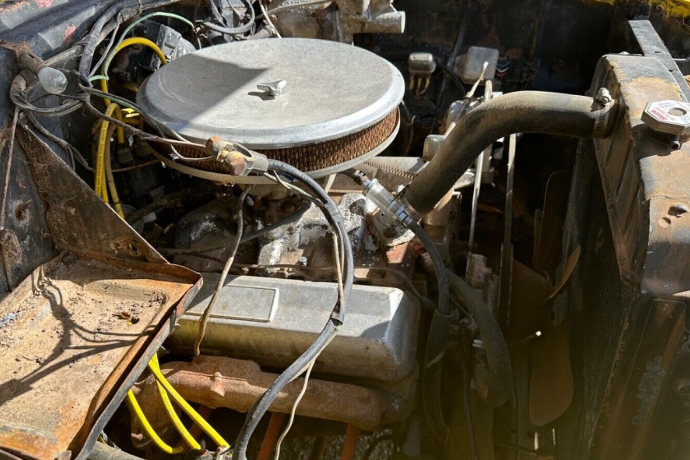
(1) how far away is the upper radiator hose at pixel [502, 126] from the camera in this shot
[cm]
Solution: 105 centimeters.
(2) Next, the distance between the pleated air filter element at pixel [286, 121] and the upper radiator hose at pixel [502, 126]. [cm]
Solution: 28 centimeters.
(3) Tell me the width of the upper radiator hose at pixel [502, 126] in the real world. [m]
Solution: 0.05 meters.
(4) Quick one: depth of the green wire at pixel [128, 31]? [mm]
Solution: 1145 millimeters.
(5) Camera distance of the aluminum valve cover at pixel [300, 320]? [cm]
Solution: 102 centimeters.
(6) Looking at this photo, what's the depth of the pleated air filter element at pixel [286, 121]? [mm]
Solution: 1036 millimeters.
